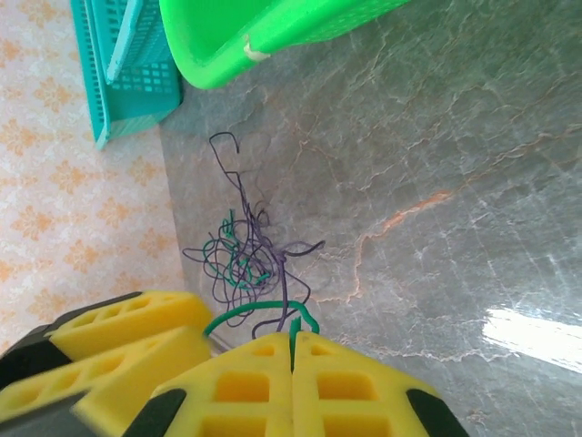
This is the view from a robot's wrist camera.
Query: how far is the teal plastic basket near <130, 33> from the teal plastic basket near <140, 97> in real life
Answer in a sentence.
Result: The real-world distance between the teal plastic basket near <140, 97> and the teal plastic basket near <130, 33> is approximately 0.209 m.
